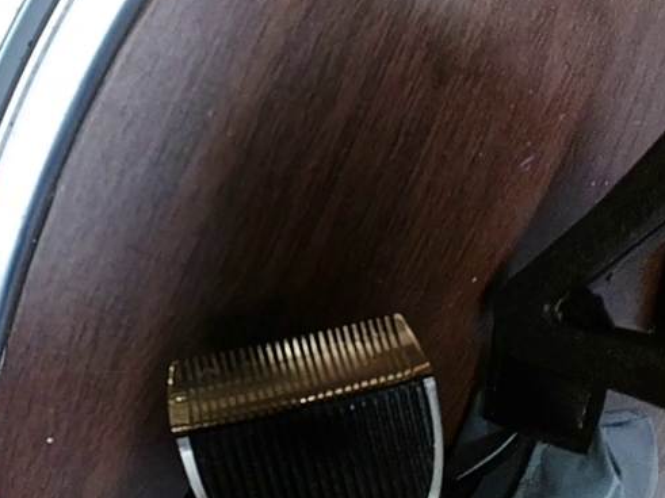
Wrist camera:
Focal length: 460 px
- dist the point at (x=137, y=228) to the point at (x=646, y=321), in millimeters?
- About 164 mm apart.
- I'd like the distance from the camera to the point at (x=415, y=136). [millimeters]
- Depth: 94 mm.
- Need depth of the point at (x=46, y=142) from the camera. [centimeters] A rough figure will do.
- Its depth is about 7 cm.
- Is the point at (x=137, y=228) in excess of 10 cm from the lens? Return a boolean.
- false
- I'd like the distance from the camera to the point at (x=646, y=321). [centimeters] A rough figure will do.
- I'd say 14 cm.
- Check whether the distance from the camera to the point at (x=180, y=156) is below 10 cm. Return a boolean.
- true
